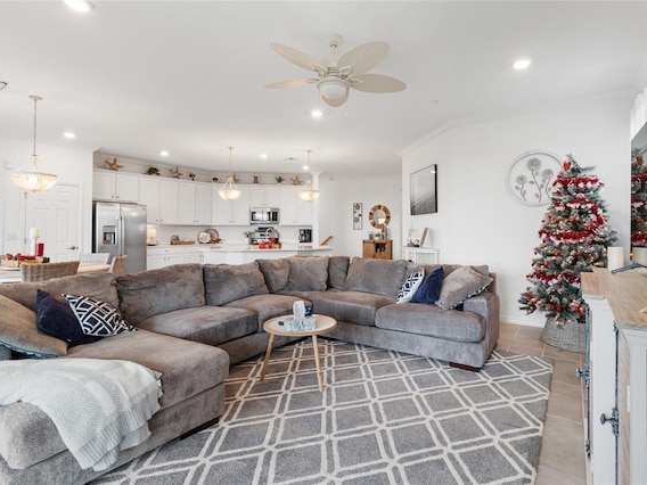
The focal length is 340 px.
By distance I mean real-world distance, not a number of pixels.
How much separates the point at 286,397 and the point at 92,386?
1.26 m

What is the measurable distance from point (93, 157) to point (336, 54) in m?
5.81

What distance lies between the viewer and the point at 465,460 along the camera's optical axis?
1.77 m

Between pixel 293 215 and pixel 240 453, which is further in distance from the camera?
pixel 293 215

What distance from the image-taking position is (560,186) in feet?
11.6

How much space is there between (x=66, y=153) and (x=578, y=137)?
7583 millimetres

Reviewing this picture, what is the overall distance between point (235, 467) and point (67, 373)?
0.93 metres

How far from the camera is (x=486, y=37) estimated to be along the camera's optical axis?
2611mm

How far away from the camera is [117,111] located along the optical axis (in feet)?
14.4

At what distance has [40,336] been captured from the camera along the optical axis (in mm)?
2020

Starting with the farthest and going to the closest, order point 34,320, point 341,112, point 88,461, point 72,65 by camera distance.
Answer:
point 341,112 > point 72,65 > point 34,320 > point 88,461

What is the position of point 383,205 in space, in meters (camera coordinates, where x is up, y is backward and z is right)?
(1.04, -9.50, 1.69)

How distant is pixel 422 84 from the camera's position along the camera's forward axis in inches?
137

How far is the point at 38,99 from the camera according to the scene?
13.3ft

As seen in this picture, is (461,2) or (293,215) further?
(293,215)

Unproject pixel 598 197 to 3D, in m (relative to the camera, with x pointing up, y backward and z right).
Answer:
(0.46, -3.38, 2.82)

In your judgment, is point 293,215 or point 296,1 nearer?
point 296,1

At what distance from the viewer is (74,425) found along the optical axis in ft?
4.94

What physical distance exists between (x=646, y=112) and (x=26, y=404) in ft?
15.2

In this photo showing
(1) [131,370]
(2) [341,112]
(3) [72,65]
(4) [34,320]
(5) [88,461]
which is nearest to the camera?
(5) [88,461]

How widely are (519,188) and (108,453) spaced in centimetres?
458

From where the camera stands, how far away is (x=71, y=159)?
6027 mm

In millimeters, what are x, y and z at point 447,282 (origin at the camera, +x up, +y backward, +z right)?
(-400, -3346, 1231)
